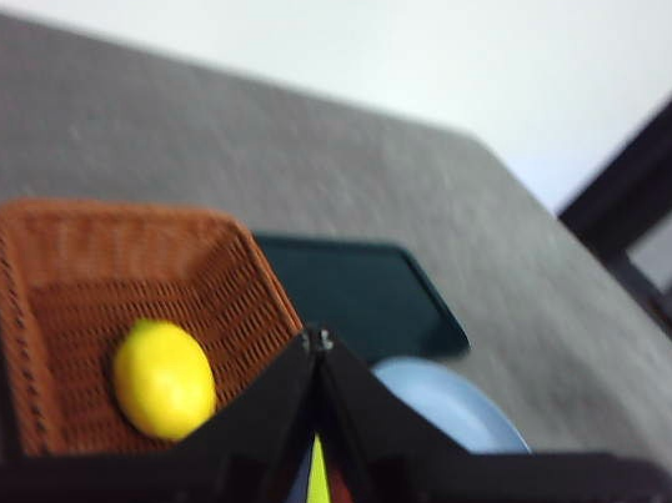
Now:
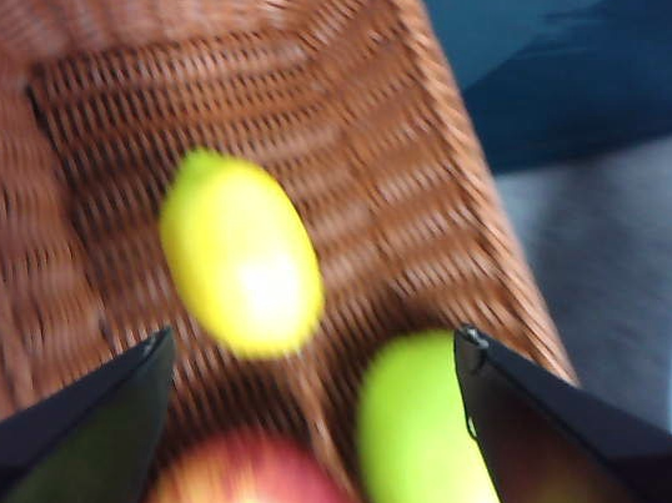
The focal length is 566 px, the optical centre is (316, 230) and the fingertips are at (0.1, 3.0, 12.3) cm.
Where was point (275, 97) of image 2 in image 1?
[180, 313]
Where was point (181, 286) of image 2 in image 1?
[130, 389]
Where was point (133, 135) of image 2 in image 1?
[92, 327]
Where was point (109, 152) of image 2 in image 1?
[77, 336]
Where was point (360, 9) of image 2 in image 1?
[233, 267]
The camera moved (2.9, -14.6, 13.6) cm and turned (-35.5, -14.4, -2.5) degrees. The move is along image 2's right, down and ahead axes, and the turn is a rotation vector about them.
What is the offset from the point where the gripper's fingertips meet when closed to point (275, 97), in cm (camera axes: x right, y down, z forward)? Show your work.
Match in image 1: (180, 313)
Lens distortion: small
With the camera's turn undone = (180, 313) rotated by (35.5, 14.4, 2.5) degrees = (327, -63)
Disparity in y = -63 - 97 = -160 px
Pixels from centre = -63 - 230 = -293 px
Depth = (focal length · move down - pixels from centre · move ahead) / disparity = (566 · (-14.6) - (-293) · 13.6) / (-160) = (-8263.6 - (-3984.8)) / (-160) = -4278.8 / (-160) = 26.7 cm
Right of the camera = (x - centre x) · depth / focal length = (275 - 316) · 26.7 / 566 = -1.9 cm
Down from the camera = (y - centre y) · depth / focal length = (97 - 230) · 26.7 / 566 = -6.3 cm
Offset = (right, down, depth) - fingertips = (-1.9, -6.3, 26.7) - (0.1, 3.0, 12.3) = (-2.0, -9.3, 14.4) cm
Would closing now pinch that exact spot? no
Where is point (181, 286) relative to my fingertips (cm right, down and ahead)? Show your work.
Match in image 1: (130, 389)
Lens distortion: small
With the camera's turn undone = (130, 389) rotated by (35.5, 14.4, 2.5) degrees = (281, 20)
Disparity in y = 20 - 286 = -266 px
Pixels from centre = 20 - 230 = -210 px
Depth = (focal length · move down - pixels from centre · move ahead) / disparity = (566 · (-14.6) - (-210) · 13.6) / (-266) = (-8263.6 - (-2856)) / (-266) = -5407.6 / (-266) = 20.3 cm
Right of the camera = (x - centre x) · depth / focal length = (181 - 316) · 20.3 / 566 = -4.8 cm
Down from the camera = (y - centre y) · depth / focal length = (286 - 230) · 20.3 / 566 = 2.0 cm
Offset = (right, down, depth) - fingertips = (-4.8, 2.0, 20.3) - (0.1, 3.0, 12.3) = (-4.9, -1.0, 8.0) cm
Would closing now pinch that exact spot? no
